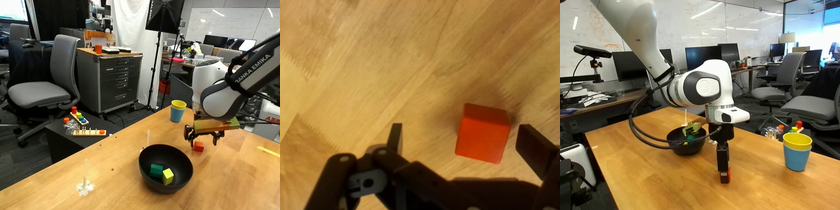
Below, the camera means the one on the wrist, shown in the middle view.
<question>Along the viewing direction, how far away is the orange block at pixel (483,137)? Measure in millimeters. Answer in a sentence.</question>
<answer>Seen from the camera, the orange block at pixel (483,137) lies at a depth of 152 mm.</answer>
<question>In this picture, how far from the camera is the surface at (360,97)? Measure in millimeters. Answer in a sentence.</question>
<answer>The distance from the camera to the surface at (360,97) comes out to 196 mm.</answer>
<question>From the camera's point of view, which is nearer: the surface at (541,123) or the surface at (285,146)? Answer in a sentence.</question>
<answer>Weighing the surface at (541,123) against the surface at (285,146) for camera distance, the nearer is the surface at (541,123).</answer>
